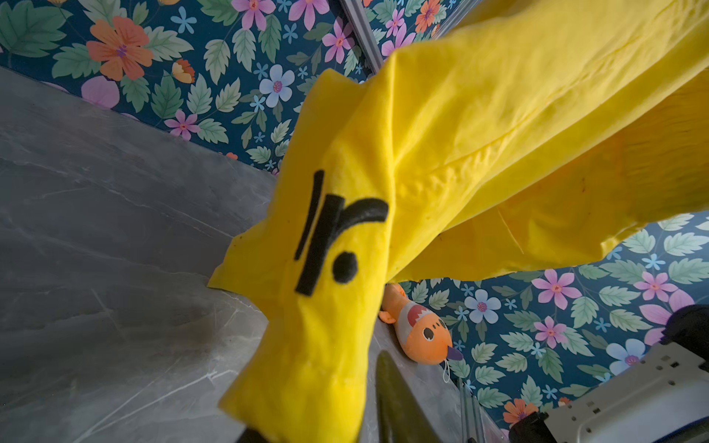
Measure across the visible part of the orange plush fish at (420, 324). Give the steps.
Actual span ≈ 9.8 cm
Edges: (399, 340), (435, 313)
Apparent span = √((435 - 399)² + (340 - 313)²) = 45 px
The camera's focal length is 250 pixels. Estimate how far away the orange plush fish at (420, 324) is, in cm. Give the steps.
Depth = focal length × actual span / apparent span = 250 × 9.8 / 45 = 54.4 cm
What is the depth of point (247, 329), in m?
0.283
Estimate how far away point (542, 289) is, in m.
0.639
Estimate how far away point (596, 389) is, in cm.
37.3
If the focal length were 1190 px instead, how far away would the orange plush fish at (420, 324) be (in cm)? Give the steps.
Depth = focal length × actual span / apparent span = 1190 × 9.8 / 45 = 259.2 cm
